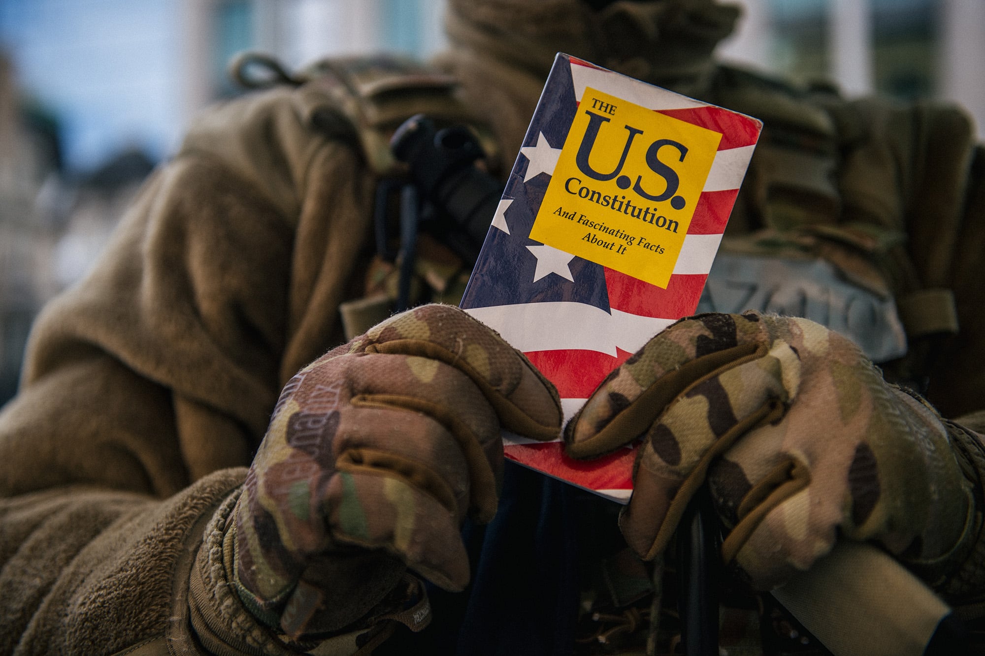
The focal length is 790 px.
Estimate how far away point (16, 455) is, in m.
0.473
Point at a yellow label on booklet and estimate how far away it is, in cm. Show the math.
Location: (624, 186)
Edges: (593, 261), (658, 113)
Size in pixels = sqrt((658 - 593)**2 + (261 - 113)**2) = 162 px
Physical size ~ 7.2 cm
Distance = focal length * physical size / size in pixels = 790 * 7.2 / 162 = 35.1 cm
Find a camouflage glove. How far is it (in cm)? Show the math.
Location: (382, 465)
Edges: (249, 607), (500, 338)
Size in pixels = sqrt((500 - 249)**2 + (607 - 338)**2) = 368 px
Physical size ~ 14.1 cm
Distance = focal length * physical size / size in pixels = 790 * 14.1 / 368 = 30.3 cm
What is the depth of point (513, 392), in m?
0.317
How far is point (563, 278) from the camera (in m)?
0.350
